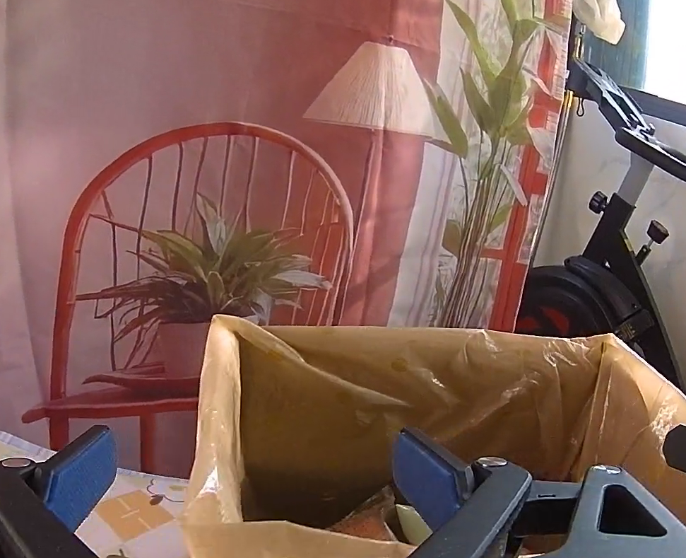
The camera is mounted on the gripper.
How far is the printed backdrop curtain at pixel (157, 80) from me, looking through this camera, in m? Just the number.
0.505
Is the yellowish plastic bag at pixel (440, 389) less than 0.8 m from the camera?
yes
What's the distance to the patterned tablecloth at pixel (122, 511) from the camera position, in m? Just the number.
0.404
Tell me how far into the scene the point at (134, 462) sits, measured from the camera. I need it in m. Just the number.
0.662
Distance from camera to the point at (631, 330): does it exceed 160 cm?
no
